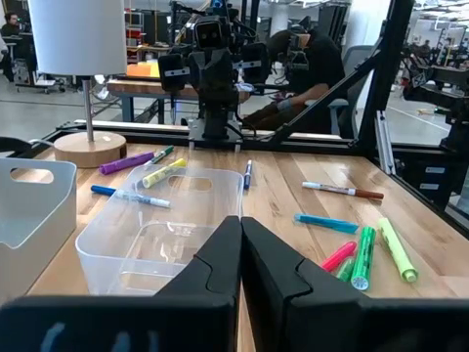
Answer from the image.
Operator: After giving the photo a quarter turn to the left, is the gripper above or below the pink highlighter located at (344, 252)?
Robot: Below
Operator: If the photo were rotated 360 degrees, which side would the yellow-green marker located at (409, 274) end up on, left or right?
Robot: Right
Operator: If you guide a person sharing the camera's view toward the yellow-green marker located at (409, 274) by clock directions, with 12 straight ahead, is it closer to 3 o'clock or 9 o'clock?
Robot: 3 o'clock
